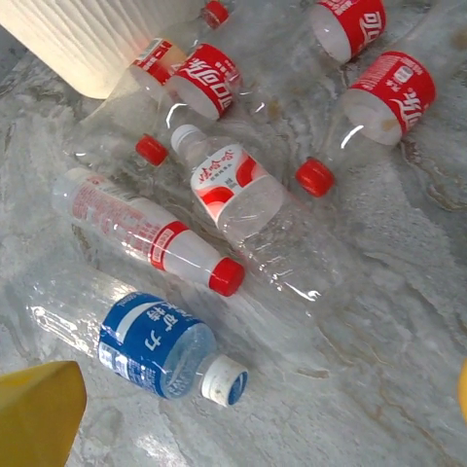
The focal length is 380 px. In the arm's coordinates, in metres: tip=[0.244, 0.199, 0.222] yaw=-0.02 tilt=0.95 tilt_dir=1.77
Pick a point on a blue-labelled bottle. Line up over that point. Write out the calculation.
Blue-labelled bottle: at (160, 347)
Spot straight below the gripper: (357, 410)
Gap right in the picture ≈ -0.125 m
Gap up in the picture ≈ 0.041 m
Picture right, in the arm's axes = (cos(yaw), sin(yaw)) = (cos(-0.02), sin(-0.02)) = (1.000, -0.020)
Picture up, in the arm's axes = (-sin(yaw), cos(yaw)) = (0.020, 1.000)
Move = gap right * picture right + gap up * picture up = -0.125 * (1.000, -0.020) + 0.041 * (0.020, 1.000) = (-0.124, 0.044) m
Target = tip + move = (0.244, 0.199) + (-0.124, 0.044) = (0.120, 0.243) m
Length of the move = sqrt((-0.124)^2 + 0.044^2) = 0.132 m
Lined up before the move (within 0.02 m)? 0.132 >= 0.02, so no
